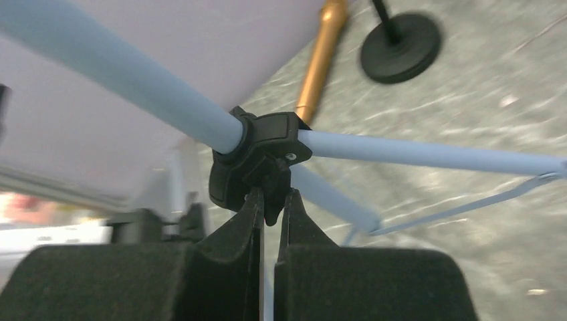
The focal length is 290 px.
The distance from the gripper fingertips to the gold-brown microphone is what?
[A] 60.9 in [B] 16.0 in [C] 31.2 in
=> [B]
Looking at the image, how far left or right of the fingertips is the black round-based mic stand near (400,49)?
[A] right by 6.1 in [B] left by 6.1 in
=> [A]
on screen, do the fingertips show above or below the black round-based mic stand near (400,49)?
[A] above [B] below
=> [B]
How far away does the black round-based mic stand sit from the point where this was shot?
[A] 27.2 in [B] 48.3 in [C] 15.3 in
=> [C]
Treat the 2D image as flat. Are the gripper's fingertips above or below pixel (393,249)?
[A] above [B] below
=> [A]
